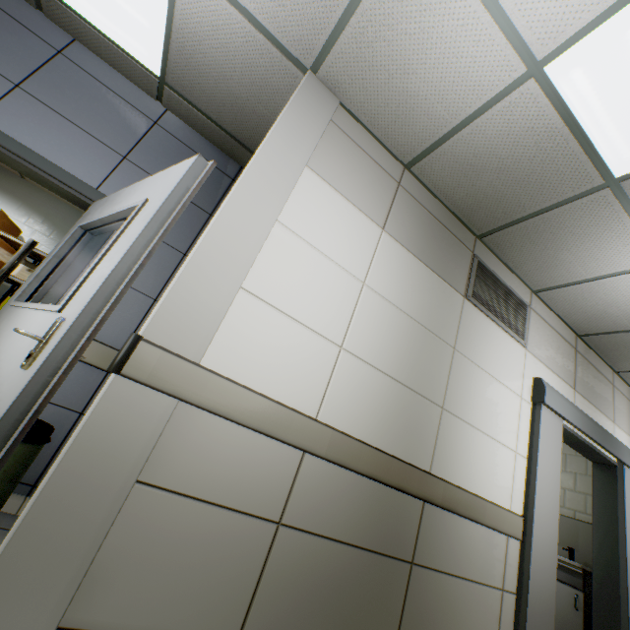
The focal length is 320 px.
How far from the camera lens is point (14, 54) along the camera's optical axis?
2.44m

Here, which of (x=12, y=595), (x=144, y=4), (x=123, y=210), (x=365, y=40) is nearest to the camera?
(x=12, y=595)

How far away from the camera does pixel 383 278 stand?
2293 millimetres

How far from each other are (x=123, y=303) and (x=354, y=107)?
234 cm

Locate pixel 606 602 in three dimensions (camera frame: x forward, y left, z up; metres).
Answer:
(3.20, -2.96, -2.92)

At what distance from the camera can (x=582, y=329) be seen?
11.8 feet

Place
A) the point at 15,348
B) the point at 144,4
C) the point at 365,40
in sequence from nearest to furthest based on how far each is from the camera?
the point at 15,348 < the point at 365,40 < the point at 144,4

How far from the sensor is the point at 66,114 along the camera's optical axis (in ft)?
8.36

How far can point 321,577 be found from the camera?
5.45 feet

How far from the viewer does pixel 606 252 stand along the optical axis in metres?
2.65

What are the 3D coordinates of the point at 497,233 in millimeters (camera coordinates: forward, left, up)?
(2879, -1669, 742)

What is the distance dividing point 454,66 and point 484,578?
3454mm

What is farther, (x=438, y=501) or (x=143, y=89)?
(x=143, y=89)

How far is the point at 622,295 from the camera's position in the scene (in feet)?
9.80

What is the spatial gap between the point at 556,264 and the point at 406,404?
2100 mm

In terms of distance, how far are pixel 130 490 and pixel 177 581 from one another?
45cm

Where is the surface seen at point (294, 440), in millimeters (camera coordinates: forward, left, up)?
(1668, 107, -665)

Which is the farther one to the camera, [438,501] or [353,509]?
[438,501]

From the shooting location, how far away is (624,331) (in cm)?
341

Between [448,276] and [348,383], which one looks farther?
[448,276]

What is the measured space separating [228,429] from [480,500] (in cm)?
198

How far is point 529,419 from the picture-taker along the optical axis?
9.61 feet

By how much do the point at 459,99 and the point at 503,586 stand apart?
3482 mm
